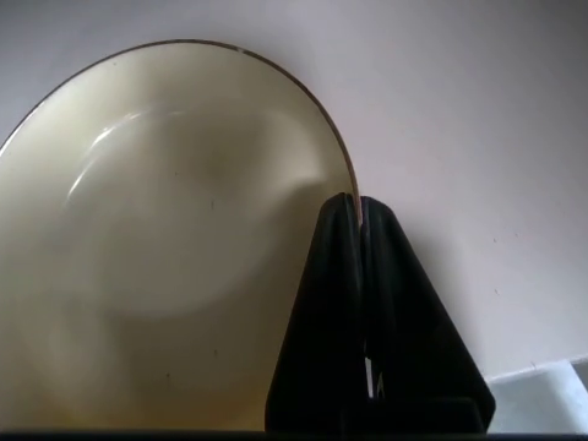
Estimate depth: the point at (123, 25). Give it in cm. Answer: 20.7 cm.
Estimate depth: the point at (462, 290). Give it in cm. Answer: 13.8 cm.
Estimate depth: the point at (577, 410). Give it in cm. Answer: 12.1 cm.
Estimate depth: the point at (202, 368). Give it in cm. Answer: 15.2 cm.
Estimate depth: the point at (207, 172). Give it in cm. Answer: 16.7 cm.
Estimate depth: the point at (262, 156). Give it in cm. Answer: 16.1 cm.
